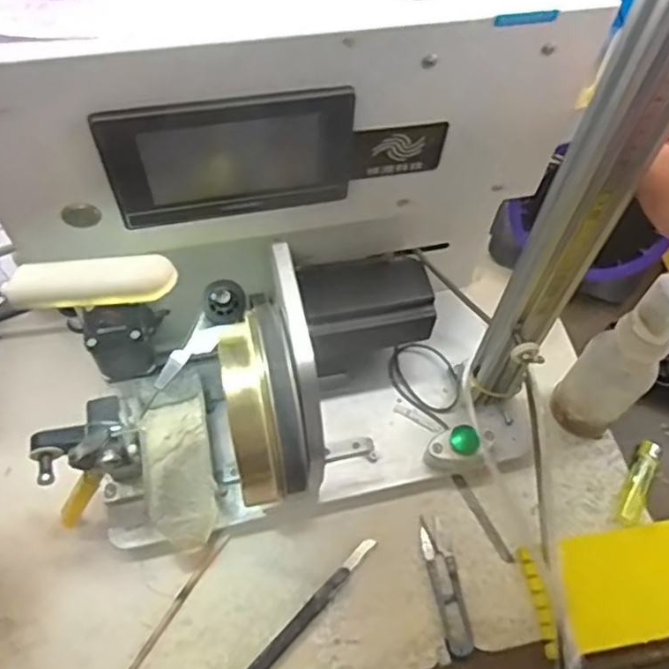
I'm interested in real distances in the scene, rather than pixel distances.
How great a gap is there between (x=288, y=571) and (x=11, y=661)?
0.664 ft

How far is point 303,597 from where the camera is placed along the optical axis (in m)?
0.502

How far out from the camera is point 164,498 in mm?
516

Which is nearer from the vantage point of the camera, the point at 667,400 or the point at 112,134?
the point at 112,134

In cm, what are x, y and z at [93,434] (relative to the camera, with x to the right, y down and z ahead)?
(-15.5, 6.4, 42.6)

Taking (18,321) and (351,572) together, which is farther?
(18,321)

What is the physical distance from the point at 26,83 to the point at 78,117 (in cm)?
3.0

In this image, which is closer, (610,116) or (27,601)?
(610,116)

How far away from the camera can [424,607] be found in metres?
0.507

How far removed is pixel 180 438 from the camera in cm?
53.5

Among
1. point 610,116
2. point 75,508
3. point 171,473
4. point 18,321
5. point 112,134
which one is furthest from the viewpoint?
point 18,321

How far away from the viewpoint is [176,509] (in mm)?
515

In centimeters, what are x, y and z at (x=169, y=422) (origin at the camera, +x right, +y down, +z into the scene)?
(-13.4, 7.1, 53.6)

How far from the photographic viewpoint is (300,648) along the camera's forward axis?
48.9cm

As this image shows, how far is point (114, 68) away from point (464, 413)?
0.387 metres

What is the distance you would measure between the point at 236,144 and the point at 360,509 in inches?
12.06

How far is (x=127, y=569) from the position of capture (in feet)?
1.673

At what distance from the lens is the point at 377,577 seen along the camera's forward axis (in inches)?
20.38

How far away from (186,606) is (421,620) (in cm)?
17.9

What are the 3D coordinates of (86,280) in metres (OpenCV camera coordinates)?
(-0.122, -0.027, 0.322)

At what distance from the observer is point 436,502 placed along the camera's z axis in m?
0.546

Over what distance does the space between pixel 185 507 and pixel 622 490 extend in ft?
1.209

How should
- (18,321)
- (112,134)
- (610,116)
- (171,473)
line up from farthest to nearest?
(18,321) > (171,473) > (112,134) > (610,116)
